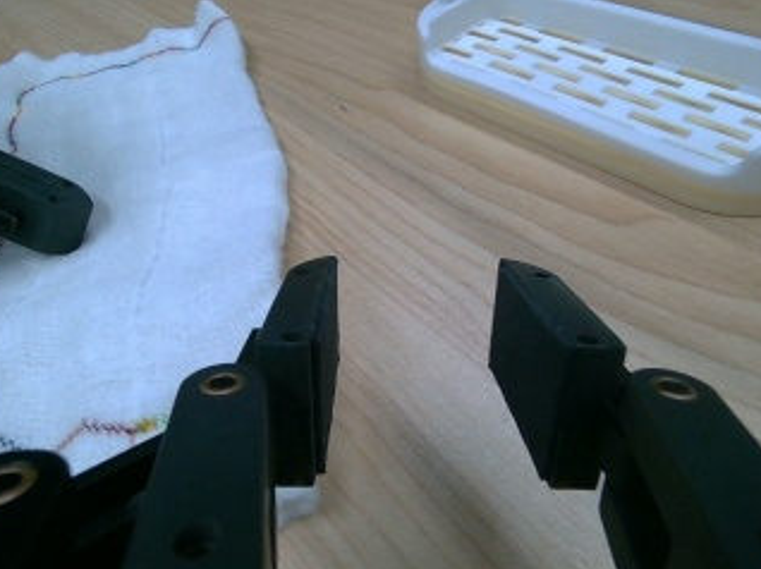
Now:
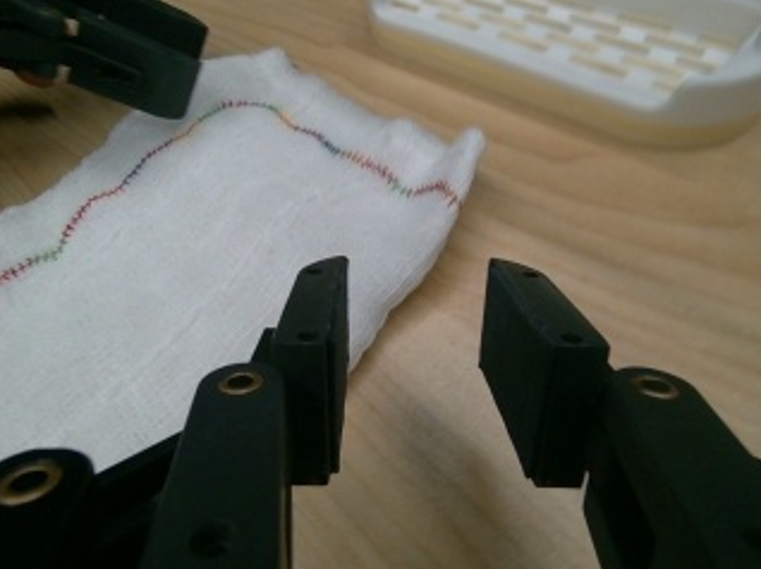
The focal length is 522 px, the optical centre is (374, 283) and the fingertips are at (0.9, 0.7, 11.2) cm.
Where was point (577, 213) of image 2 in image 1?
[637, 283]
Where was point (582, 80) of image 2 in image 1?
[642, 139]
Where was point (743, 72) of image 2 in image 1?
out of view
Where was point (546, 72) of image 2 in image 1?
[604, 130]
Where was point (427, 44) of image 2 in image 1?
[477, 93]
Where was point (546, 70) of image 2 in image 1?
[604, 127]
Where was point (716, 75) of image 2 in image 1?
out of view
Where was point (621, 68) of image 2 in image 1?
[683, 127]
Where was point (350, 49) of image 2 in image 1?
[400, 93]
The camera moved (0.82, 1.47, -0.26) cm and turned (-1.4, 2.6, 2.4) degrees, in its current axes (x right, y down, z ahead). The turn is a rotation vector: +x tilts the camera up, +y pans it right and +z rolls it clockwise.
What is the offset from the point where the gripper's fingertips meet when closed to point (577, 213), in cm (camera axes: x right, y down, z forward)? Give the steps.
Match in image 1: (637, 283)
Lens distortion: small
With the camera's turn undone = (637, 283) rotated by (1.4, -2.6, -2.4) degrees = (608, 260)
Disparity in y = 260 - 213 = 47 px
Pixels from centre = 260 - 283 = -23 px
Depth = (focal length * move down - pixels from centre * move ahead) / disparity = (522 * 1.47 - (-23) * (-0.26)) / 47 = (767.34 - 5.98) / 47 = 761.36 / 47 = 16.2 cm
Right of the camera = (x - centre x) * depth / focal length = (577 - 374) * 16.2 / 522 = 6.3 cm
Down from the camera = (y - centre y) * depth / focal length = (213 - 283) * 16.2 / 522 = -2.2 cm
Offset = (right, down, depth) - fingertips = (6.3, -2.2, 16.2) - (0.9, 0.7, 11.2) = (5.4, -2.9, 5.0) cm
If I closed now, would that point be between the fingertips? no
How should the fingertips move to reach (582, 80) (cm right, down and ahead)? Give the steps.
Match in image 1: (642, 139)
Lens distortion: small
With the camera's turn undone = (642, 139) rotated by (1.4, -2.6, -2.4) degrees = (608, 118)
Disparity in y = 118 - 80 = 38 px
Pixels from centre = 118 - 283 = -165 px
Depth = (focal length * move down - pixels from centre * move ahead) / disparity = (522 * 1.47 - (-165) * (-0.26)) / 38 = (767.34 - 42.9) / 38 = 724.44 / 38 = 19.1 cm
Right of the camera = (x - centre x) * depth / focal length = (582 - 374) * 19.1 / 522 = 7.6 cm
Down from the camera = (y - centre y) * depth / focal length = (80 - 283) * 19.1 / 522 = -7.4 cm
Offset = (right, down, depth) - fingertips = (7.6, -7.4, 19.1) - (0.9, 0.7, 11.2) = (6.7, -8.1, 7.9) cm
If I closed now, would that point be between the fingertips? no
